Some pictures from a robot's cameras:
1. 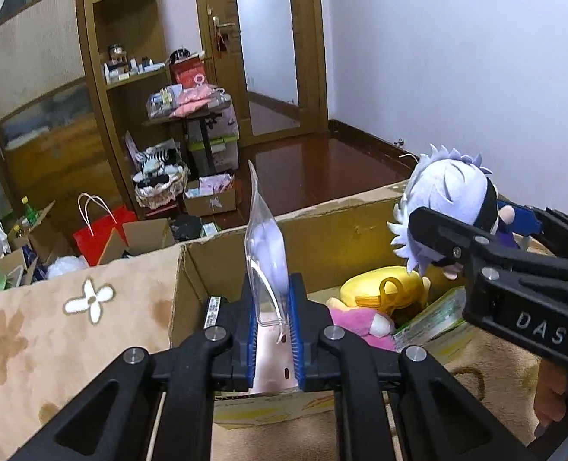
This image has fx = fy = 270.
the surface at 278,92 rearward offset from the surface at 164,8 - 2.4 feet.
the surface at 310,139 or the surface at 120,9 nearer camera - The surface at 120,9.
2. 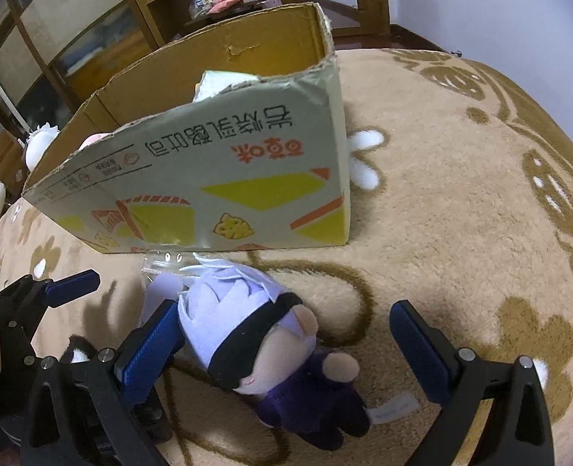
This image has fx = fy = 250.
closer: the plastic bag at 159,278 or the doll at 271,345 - The doll.
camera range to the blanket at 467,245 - 0.4 feet.
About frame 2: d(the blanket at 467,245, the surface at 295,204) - 0.4 feet.
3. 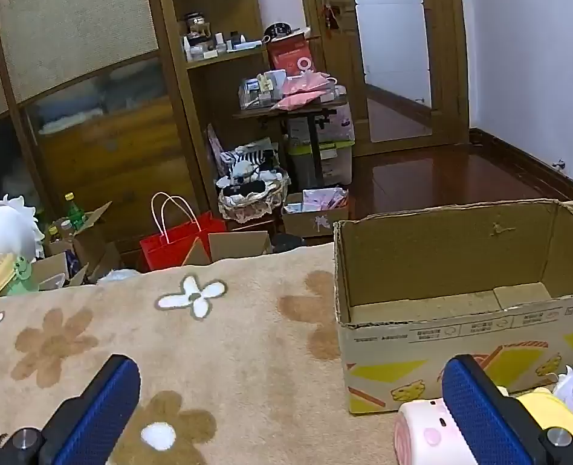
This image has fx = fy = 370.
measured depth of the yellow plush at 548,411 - 0.6 feet.
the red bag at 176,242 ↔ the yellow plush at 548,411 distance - 2.9 feet.
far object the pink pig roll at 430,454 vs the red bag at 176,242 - The red bag.
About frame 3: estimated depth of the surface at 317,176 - 4.8 feet.
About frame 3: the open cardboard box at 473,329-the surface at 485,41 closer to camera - The open cardboard box at 473,329.
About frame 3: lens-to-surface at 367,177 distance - 6.0 feet.
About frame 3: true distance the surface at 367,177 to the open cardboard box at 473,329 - 5.5 feet.
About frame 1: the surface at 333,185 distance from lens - 4.7 feet.
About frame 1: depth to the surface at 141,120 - 3.8 feet.
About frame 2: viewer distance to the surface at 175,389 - 0.4 feet.
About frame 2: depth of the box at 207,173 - 0.3 feet.
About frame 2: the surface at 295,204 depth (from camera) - 0.4 feet.
